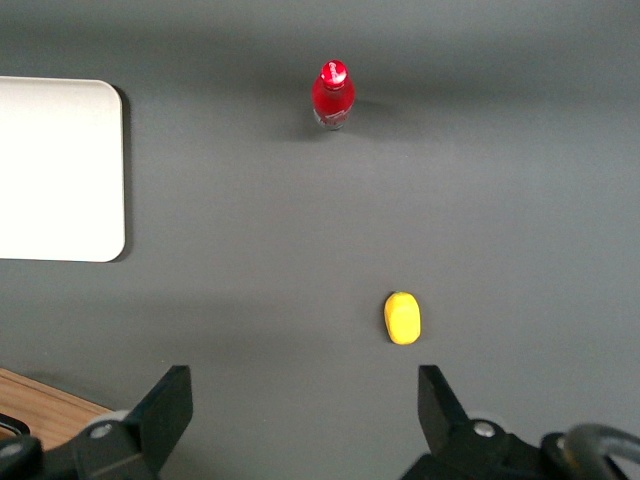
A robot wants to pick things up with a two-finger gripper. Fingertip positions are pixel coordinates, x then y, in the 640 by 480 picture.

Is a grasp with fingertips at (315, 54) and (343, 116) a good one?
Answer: Yes

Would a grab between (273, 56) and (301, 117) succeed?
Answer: No

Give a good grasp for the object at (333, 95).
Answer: [[309, 87], [357, 92]]

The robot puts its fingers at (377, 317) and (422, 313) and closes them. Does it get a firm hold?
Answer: Yes

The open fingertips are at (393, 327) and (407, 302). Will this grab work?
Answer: No

